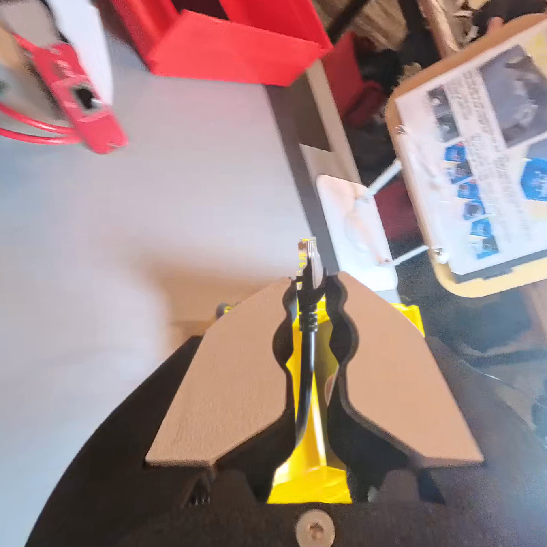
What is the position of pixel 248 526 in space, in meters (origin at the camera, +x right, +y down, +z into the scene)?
(-0.004, 0.039, 0.047)

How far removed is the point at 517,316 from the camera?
5.216 ft

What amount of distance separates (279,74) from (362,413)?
623mm

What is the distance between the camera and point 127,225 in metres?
0.37

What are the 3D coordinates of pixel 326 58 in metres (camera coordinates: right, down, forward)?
(0.362, -1.361, 2.207)

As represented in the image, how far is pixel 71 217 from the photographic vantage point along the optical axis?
34.3cm

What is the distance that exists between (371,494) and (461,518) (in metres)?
0.32

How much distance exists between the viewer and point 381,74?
2.07m

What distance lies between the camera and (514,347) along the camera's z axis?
2212 mm

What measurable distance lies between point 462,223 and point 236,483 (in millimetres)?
483

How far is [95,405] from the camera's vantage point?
0.972 ft

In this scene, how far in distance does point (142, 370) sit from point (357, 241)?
0.42 metres

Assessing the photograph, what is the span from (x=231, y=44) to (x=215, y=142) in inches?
4.61

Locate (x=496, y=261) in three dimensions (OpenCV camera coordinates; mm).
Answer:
(308, -16, 414)

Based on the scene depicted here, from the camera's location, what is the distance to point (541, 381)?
246.1 centimetres

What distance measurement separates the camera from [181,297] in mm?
376

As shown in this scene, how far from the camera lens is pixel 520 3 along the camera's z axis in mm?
1998
